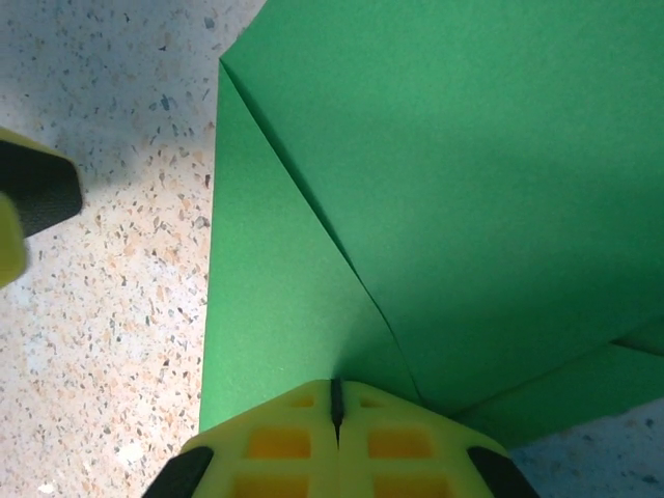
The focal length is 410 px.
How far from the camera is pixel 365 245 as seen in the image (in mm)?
87

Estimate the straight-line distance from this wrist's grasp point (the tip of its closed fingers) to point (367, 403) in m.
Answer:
0.015

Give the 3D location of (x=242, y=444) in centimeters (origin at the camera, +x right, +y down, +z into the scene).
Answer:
(-1.5, 3.0, 6.4)

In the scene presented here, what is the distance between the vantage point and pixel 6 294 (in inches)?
7.36

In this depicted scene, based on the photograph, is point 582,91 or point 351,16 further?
point 351,16

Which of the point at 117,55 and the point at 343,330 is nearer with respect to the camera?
the point at 343,330

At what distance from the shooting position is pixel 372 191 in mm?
85

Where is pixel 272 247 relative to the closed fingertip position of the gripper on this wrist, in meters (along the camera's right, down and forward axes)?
(-0.016, -0.036, 0.007)

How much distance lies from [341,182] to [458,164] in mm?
25

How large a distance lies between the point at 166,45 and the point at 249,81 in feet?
0.126

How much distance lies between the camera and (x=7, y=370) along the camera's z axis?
0.192 m

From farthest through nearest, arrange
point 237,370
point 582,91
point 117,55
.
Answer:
1. point 117,55
2. point 237,370
3. point 582,91

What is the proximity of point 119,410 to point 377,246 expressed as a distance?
4.71 inches

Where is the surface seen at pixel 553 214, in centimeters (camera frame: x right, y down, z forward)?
(3.7, -0.7, 6.8)

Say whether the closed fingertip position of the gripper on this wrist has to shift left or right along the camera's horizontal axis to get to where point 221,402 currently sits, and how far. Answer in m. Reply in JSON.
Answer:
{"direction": "left", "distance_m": 0.033}

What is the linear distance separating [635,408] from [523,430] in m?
0.018

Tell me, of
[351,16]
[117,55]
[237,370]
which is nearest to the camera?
[351,16]

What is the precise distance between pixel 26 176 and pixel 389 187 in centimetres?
9.8

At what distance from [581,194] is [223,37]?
0.094 metres

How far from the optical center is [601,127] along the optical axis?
0.064 m

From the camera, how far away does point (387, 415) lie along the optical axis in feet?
0.240

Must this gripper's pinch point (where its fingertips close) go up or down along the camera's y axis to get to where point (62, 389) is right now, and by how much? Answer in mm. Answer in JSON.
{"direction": "down", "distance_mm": 22}

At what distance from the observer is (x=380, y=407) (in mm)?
77

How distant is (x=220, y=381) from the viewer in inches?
4.50

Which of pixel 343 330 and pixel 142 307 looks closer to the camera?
pixel 343 330

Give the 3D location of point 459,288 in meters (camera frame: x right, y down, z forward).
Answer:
(0.024, 0.007, 0.077)

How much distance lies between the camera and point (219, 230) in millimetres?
110
